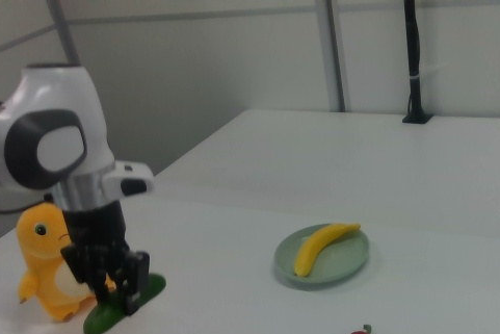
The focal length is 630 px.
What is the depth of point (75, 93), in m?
0.76
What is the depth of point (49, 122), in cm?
71.7
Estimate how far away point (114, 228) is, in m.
0.86
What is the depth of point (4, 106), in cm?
72.4
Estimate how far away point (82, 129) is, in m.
0.77
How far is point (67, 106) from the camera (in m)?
0.76
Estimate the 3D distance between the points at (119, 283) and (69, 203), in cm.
14.0
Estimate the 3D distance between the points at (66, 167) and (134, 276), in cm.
19.6
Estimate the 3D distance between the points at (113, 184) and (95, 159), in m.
0.04
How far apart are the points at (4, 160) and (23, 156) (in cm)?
2.0
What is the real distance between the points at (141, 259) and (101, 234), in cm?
6.3
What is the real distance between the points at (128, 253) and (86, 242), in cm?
5.6
